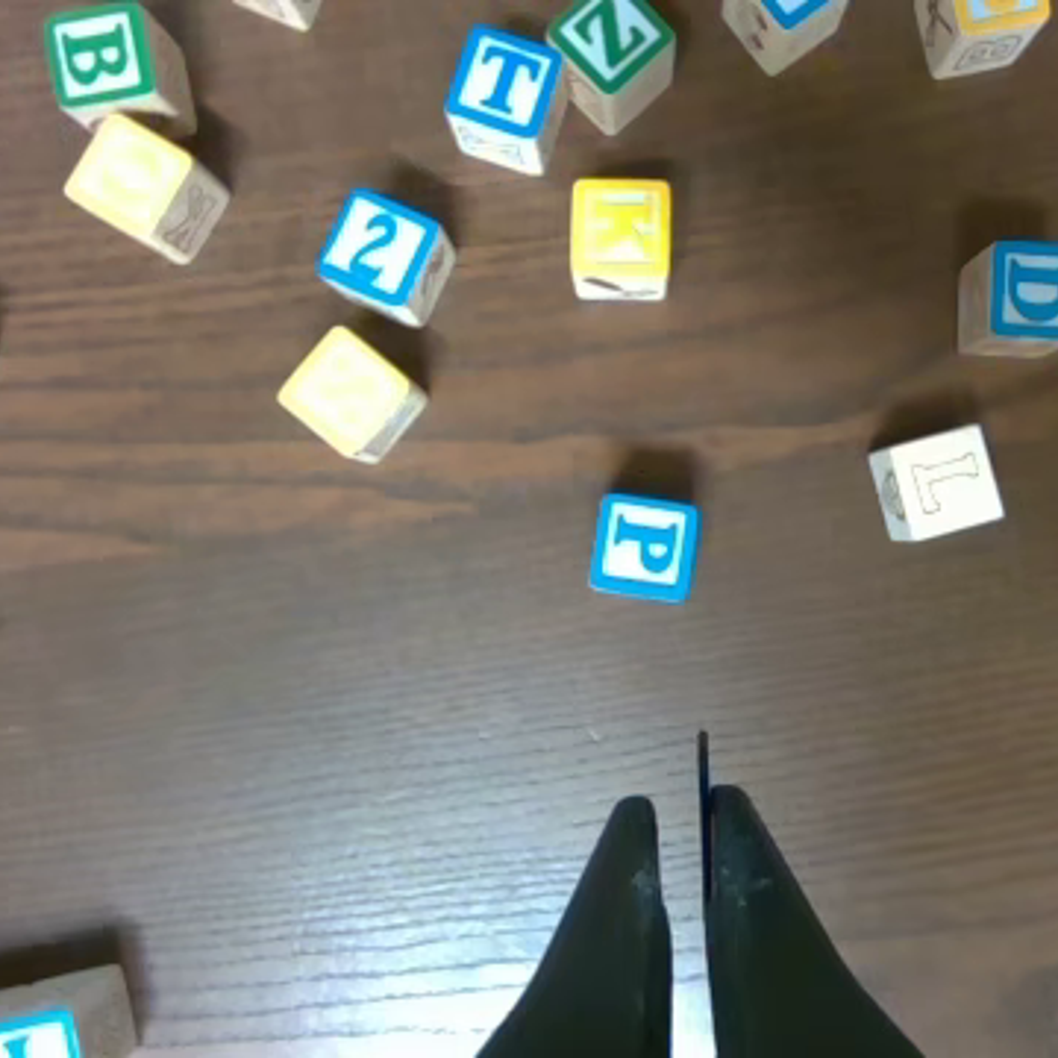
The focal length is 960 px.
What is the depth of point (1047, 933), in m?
0.326
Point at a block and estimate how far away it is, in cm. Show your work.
Position in the image: (142, 186)
Edge pixels: (124, 233), (176, 144)
Size in pixels = sqrt((176 - 124)**2 + (233 - 144)**2) = 103 px
Real size ~ 3.2 cm
Depth = focal length * real size / size in pixels = 960 * 3.2 / 103 = 29.8 cm
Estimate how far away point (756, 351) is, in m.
0.327
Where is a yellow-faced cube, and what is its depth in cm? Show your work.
Position in the image: (624, 207)
Edge pixels: (571, 239), (671, 239)
Size in pixels = 671 - 571 = 100 px
Real size ~ 3.1 cm
Depth = focal length * real size / size in pixels = 960 * 3.1 / 100 = 29.8 cm
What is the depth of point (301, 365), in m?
0.291
